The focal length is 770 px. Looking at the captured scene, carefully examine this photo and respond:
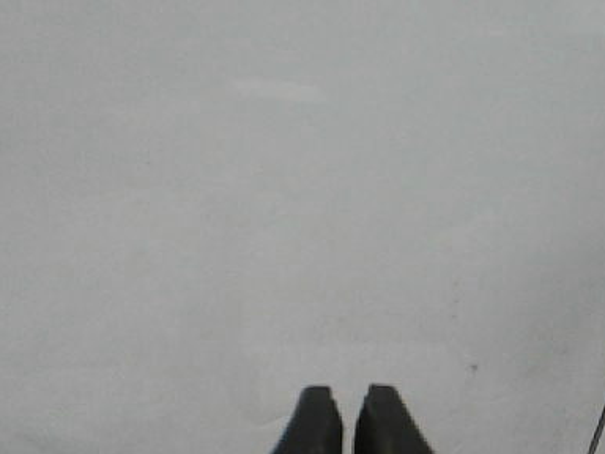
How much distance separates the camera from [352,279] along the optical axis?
0.201 meters

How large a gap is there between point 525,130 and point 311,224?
0.228 ft

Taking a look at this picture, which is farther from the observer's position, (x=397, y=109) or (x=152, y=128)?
(x=397, y=109)

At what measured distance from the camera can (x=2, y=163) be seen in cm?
15.8

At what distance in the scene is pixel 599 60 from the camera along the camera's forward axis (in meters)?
0.218

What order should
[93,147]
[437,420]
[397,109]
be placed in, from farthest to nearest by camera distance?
[437,420]
[397,109]
[93,147]

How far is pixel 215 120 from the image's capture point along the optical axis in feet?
0.570

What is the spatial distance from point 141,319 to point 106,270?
0.015 m

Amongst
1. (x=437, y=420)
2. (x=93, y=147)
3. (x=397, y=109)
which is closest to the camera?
(x=93, y=147)

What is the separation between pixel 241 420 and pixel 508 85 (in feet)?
0.368

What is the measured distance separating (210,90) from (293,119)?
0.021 meters

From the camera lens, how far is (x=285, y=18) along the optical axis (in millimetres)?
173

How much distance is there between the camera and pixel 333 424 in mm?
98

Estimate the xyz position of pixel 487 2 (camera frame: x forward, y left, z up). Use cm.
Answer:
(19.6, -4.7, 5.7)

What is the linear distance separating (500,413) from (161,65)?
0.145 m

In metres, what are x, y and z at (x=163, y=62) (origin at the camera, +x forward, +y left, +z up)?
(0.165, 0.029, 0.035)

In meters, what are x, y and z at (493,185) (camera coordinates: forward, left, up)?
(0.213, -0.053, 0.012)

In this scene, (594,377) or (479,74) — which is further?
(594,377)

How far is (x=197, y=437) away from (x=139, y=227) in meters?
0.057

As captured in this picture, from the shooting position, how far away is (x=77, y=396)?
0.587 feet

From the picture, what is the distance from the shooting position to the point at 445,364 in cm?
22.0

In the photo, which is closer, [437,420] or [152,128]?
[152,128]

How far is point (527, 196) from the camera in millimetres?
219
